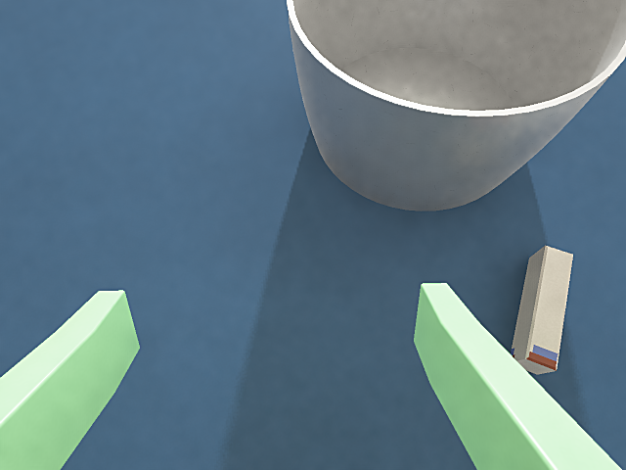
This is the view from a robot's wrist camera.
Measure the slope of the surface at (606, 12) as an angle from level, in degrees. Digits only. 89
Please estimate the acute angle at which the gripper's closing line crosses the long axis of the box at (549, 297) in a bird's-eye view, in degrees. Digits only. 66
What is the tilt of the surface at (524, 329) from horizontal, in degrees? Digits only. 90
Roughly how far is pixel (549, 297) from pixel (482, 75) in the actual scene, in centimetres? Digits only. 13.8
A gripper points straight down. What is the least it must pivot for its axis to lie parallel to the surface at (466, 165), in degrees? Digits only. 4
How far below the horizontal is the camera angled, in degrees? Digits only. 65
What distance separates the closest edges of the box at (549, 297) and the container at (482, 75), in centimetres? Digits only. 3.4
